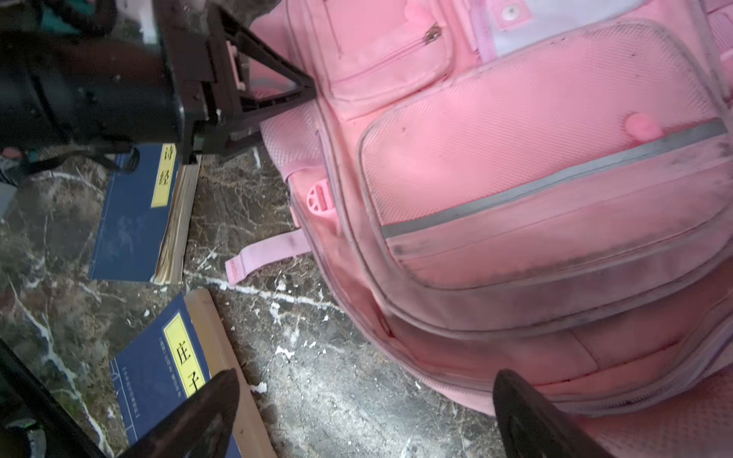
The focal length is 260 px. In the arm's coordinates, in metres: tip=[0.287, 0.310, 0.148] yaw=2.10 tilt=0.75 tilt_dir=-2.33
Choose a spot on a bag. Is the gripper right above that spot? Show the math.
Bag: at (505, 158)
Where the gripper would land: (393, 348)
Offset right in the picture ~ 0.082 m
Offset up in the picture ~ 0.119 m
Picture right, in the arm's axes = (cos(yaw), sin(yaw)) = (cos(2.10), sin(2.10)) = (-0.505, 0.863)
Picture up, in the arm's axes = (-sin(yaw), cos(yaw)) = (-0.863, -0.505)
Move = offset right * picture right + offset up * picture up = 0.082 * (-0.505, 0.863) + 0.119 * (-0.863, -0.505) = (-0.144, 0.011) m
New position = tip + move = (0.287, 0.310) + (-0.144, 0.011) = (0.143, 0.321) m
Length of the move = sqrt((-0.144)**2 + 0.011**2) = 0.144 m
Lined up (within 0.02 m)? 0.144 >= 0.02, so no
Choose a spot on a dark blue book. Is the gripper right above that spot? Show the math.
Dark blue book: at (159, 369)
Where the gripper would land: (393, 348)
Offset right in the picture ~ -0.237 m
Offset up in the picture ~ -0.029 m
Picture right, in the arm's axes = (cos(yaw), sin(yaw)) = (cos(2.10), sin(2.10)) = (-0.505, 0.863)
Picture up, in the arm's axes = (-sin(yaw), cos(yaw)) = (-0.863, -0.505)
Move = offset right * picture right + offset up * picture up = -0.237 * (-0.505, 0.863) + (-0.029) * (-0.863, -0.505) = (0.145, -0.190) m
New position = tip + move = (0.287, 0.310) + (0.145, -0.190) = (0.432, 0.120) m
Length of the move = sqrt(0.145**2 + (-0.190)**2) = 0.239 m
Lined up (within 0.02 m)? 0.239 >= 0.02, so no
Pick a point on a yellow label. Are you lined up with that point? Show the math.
Yellow label: at (176, 336)
Where the gripper would land: (393, 348)
Offset right in the picture ~ -0.211 m
Offset up in the picture ~ 0.001 m
Picture right, in the arm's axes = (cos(yaw), sin(yaw)) = (cos(2.10), sin(2.10)) = (-0.505, 0.863)
Picture up, in the arm's axes = (-sin(yaw), cos(yaw)) = (-0.863, -0.505)
Move = offset right * picture right + offset up * picture up = -0.211 * (-0.505, 0.863) + 0.001 * (-0.863, -0.505) = (0.106, -0.183) m
New position = tip + move = (0.287, 0.310) + (0.106, -0.183) = (0.393, 0.127) m
Length of the move = sqrt(0.106**2 + (-0.183)**2) = 0.211 m
Lined up (within 0.02 m)? 0.211 >= 0.02, so no
